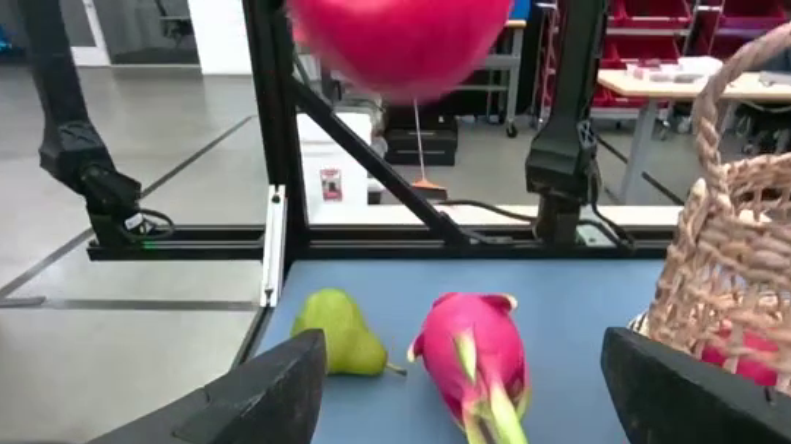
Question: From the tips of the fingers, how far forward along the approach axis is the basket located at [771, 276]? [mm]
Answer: 134 millimetres

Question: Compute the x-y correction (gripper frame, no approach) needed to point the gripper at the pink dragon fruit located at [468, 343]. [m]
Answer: 0.027 metres right / 0.124 metres down

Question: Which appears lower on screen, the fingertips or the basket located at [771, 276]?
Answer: the fingertips

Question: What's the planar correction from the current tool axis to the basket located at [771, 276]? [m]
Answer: 0.176 metres right / 0.037 metres down

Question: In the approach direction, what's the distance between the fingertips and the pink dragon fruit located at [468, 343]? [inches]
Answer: 8.5 inches

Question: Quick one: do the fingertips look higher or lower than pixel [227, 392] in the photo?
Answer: higher

